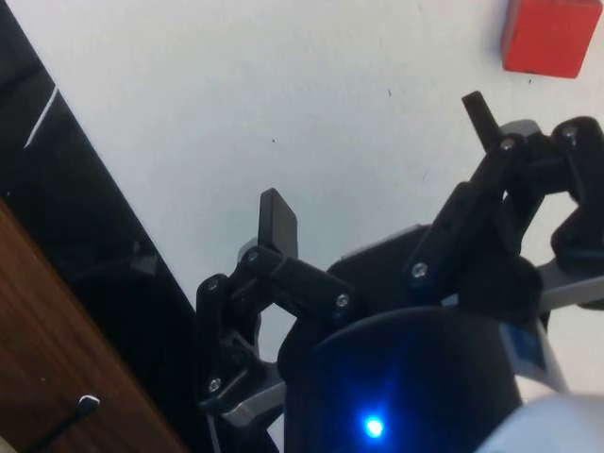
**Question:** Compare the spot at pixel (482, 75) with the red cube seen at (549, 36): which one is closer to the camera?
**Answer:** Between the spot at pixel (482, 75) and the red cube seen at (549, 36), the one that comes first in depth is the red cube seen at (549, 36).

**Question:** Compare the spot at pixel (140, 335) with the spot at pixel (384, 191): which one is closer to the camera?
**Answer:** Between the spot at pixel (140, 335) and the spot at pixel (384, 191), the one that comes first in depth is the spot at pixel (384, 191).

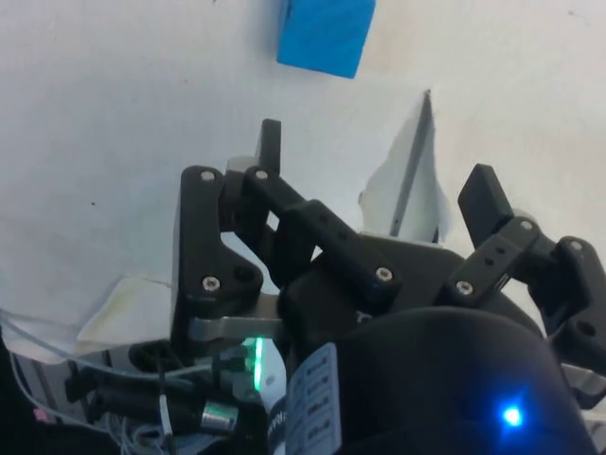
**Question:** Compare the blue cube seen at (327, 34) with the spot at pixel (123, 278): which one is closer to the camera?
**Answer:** Between the blue cube seen at (327, 34) and the spot at pixel (123, 278), the one that comes first in depth is the blue cube seen at (327, 34).

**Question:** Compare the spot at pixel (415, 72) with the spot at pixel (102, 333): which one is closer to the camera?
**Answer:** Between the spot at pixel (415, 72) and the spot at pixel (102, 333), the one that comes first in depth is the spot at pixel (415, 72).

